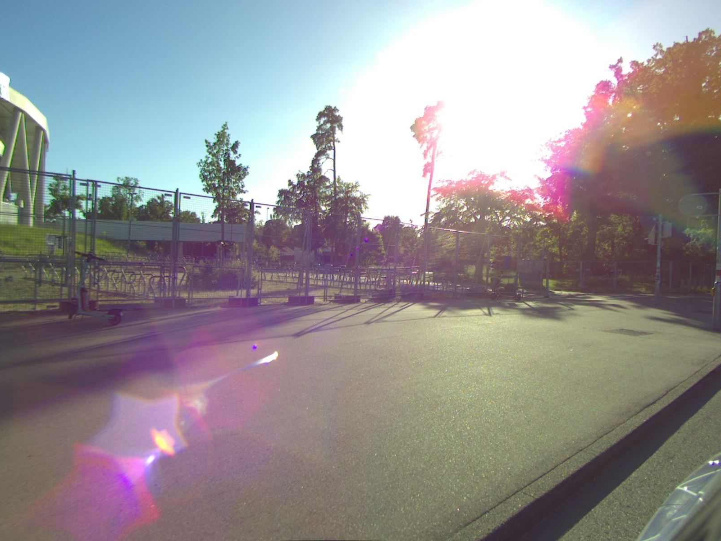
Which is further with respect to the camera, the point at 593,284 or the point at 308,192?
the point at 308,192

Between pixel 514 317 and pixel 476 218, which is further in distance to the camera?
pixel 476 218

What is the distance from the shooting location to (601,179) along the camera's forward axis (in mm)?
33459

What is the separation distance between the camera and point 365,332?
788cm

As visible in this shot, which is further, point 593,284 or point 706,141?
point 593,284

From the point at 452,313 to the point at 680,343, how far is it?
4545mm

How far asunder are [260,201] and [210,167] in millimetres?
6359

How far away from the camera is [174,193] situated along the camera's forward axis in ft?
33.9

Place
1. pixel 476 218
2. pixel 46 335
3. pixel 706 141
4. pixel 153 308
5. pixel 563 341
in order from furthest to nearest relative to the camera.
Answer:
pixel 476 218
pixel 706 141
pixel 153 308
pixel 563 341
pixel 46 335

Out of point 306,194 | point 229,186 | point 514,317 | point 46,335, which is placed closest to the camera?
point 46,335

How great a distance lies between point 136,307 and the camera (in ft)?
32.3

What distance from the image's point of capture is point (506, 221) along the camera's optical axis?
1943 inches

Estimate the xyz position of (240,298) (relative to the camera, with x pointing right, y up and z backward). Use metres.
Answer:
(-3.20, -0.70, -11.73)

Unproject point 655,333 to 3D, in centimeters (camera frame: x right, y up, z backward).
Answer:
(612, -127, -974)

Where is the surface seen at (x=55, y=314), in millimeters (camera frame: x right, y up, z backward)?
(-5999, -823, -8444)

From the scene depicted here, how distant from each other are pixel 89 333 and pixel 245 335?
2361 mm

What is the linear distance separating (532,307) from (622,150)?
21.2 meters

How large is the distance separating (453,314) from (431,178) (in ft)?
170

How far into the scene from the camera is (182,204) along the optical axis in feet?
34.7

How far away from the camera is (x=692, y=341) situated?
8819mm

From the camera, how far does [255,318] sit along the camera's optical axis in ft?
30.1

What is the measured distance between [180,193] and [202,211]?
681 millimetres

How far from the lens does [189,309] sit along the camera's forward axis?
1018cm
